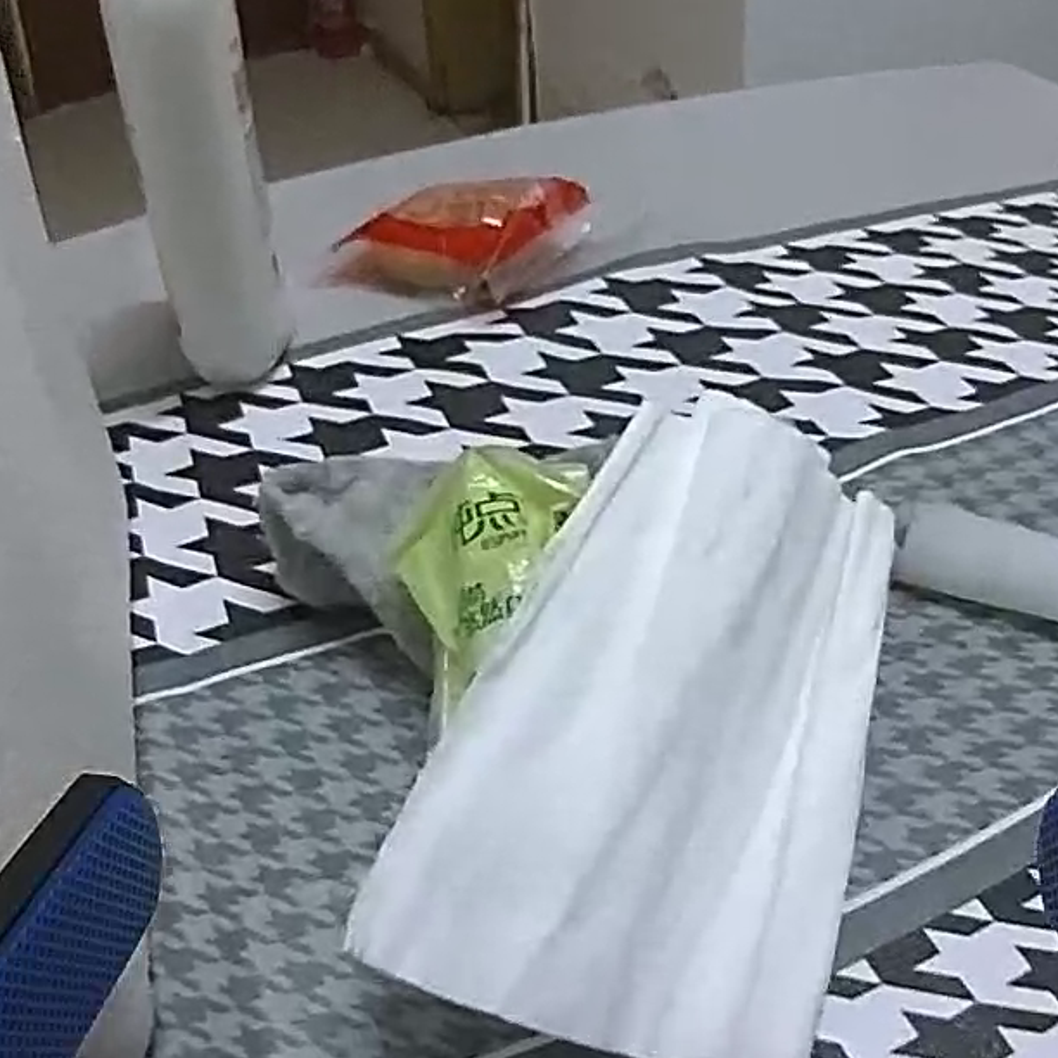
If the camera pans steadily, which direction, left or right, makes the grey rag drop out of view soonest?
right
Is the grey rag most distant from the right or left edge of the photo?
right
